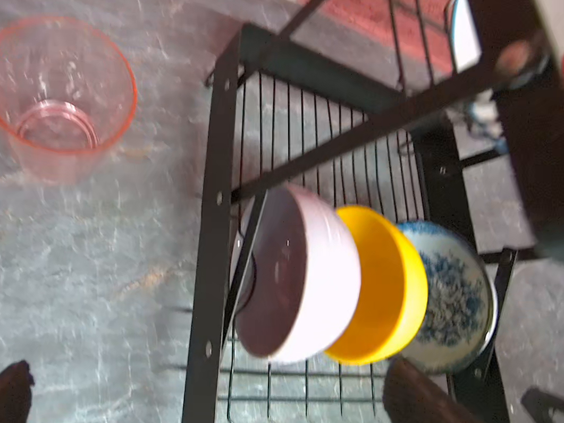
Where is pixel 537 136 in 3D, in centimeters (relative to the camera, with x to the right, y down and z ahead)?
(6.8, -2.0, 11.5)

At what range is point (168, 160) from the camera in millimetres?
305

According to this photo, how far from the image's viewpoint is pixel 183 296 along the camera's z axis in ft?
0.943

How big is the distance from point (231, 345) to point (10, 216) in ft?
0.635

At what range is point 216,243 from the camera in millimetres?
252

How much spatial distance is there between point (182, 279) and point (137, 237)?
0.049 metres

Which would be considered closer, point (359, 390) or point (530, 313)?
point (359, 390)

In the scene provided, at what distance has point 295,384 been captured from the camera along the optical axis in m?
0.330

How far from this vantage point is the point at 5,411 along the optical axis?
7.6 centimetres

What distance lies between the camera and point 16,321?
214 millimetres

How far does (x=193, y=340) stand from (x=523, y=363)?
0.459m

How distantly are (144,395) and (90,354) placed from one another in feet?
0.158

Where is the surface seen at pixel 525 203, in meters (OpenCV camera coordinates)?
(0.065, -0.003, 0.116)

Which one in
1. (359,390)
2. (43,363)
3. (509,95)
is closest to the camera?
(509,95)

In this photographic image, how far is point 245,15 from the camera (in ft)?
1.311

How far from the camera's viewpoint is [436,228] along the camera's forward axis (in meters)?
0.343

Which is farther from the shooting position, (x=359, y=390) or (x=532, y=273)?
(x=532, y=273)
